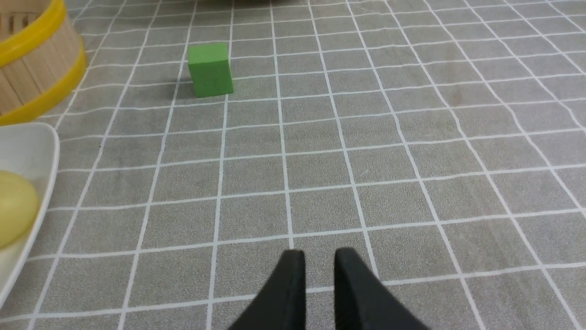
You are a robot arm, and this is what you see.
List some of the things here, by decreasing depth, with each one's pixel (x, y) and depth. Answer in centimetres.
green cube: [208, 64], 36.8 cm
wooden yellow basket: [42, 57], 36.0 cm
white plate: [31, 151], 31.1 cm
yellow round object: [19, 201], 25.4 cm

